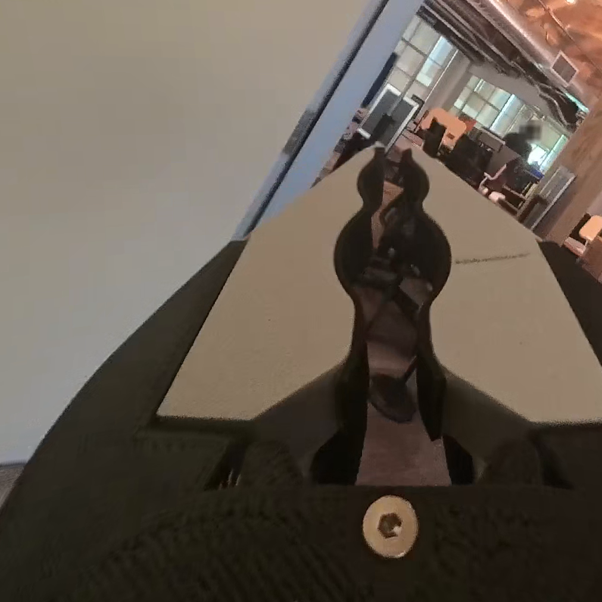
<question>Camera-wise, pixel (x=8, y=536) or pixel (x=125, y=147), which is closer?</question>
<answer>pixel (x=8, y=536)</answer>
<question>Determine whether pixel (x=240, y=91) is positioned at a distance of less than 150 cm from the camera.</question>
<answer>yes</answer>
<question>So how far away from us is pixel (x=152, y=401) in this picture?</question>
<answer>7.7 cm</answer>
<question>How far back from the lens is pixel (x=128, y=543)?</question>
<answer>6.0 cm</answer>
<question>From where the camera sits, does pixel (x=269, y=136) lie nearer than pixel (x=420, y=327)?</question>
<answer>no</answer>
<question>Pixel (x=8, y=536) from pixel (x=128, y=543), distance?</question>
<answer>1.6 cm</answer>
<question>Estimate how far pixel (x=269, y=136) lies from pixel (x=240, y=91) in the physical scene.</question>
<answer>12.1 cm</answer>
